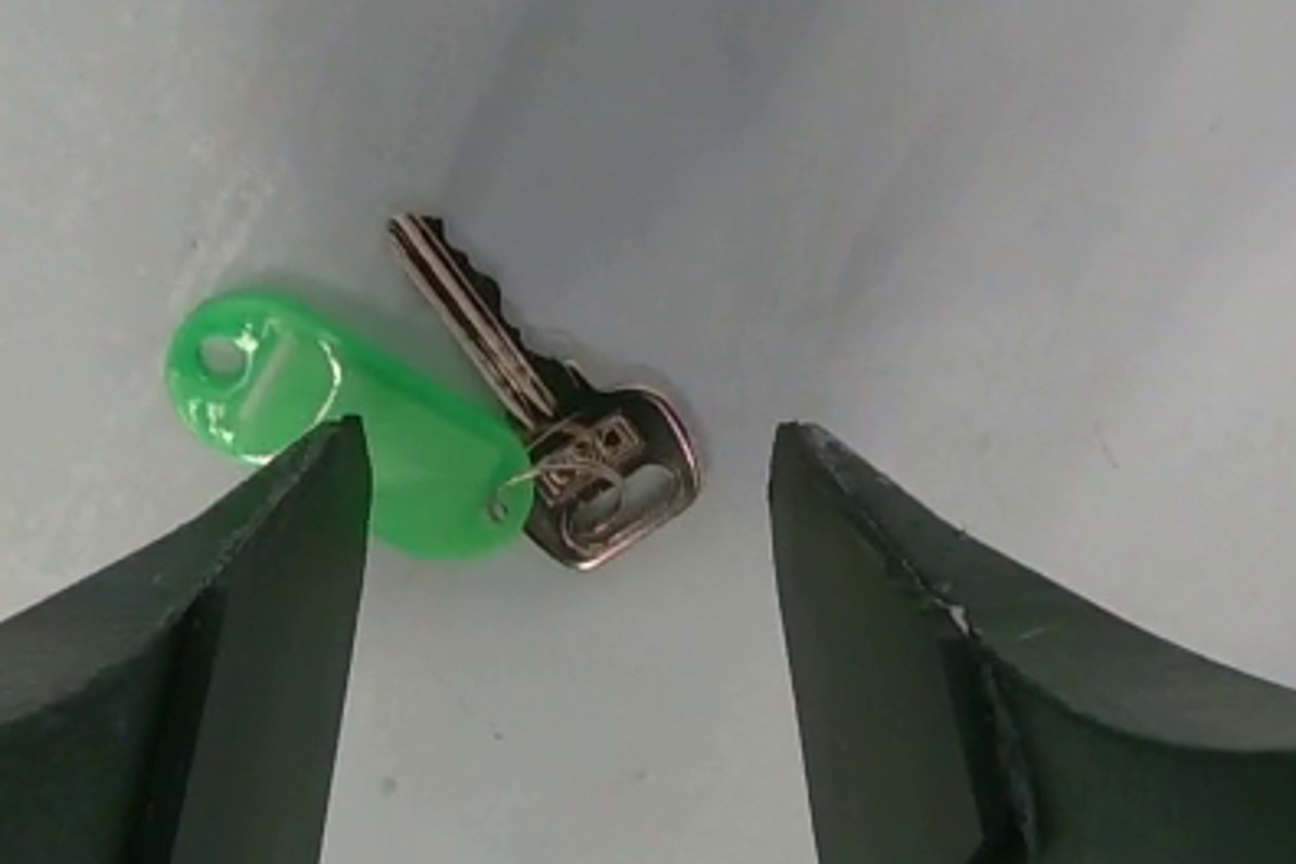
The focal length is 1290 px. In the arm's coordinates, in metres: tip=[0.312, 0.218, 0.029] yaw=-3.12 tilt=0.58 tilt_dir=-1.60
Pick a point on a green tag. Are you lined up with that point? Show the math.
Green tag: pixel (260, 371)
Spot straight below the gripper: (565, 410)
Offset right in the image ≈ -0.038 m
Offset up in the image ≈ 0.007 m
Image right, in the arm's axes = (cos(yaw), sin(yaw)) = (cos(-3.12), sin(-3.12)) = (-1.000, -0.022)
Image up, in the arm's axes = (-sin(yaw), cos(yaw)) = (0.022, -1.000)
Move = offset right · image right + offset up · image up = -0.038 · (-1.000, -0.022) + 0.007 · (0.022, -1.000) = (0.038, -0.006) m
Goal = tip + move = (0.312, 0.218) + (0.038, -0.006) = (0.350, 0.212) m
Distance to move = √(0.038² + (-0.006)²) = 0.038 m
Lined up (within 0.02 m)? 0.038 ≥ 0.02, so no
